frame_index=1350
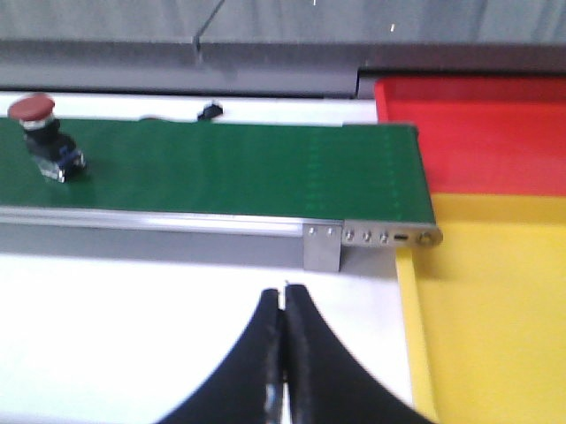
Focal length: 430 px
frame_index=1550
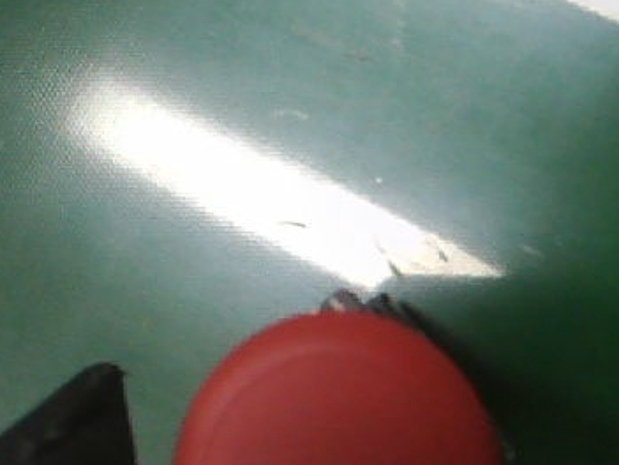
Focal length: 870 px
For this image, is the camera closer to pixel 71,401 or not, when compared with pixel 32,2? Yes
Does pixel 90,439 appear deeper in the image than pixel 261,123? No
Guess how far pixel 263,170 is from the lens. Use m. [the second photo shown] 0.181
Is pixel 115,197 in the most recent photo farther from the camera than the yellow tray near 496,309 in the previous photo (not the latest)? No
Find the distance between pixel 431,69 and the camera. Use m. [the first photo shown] 0.588
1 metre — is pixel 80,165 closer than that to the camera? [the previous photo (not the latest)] Yes
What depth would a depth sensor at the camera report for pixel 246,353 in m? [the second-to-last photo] 0.081
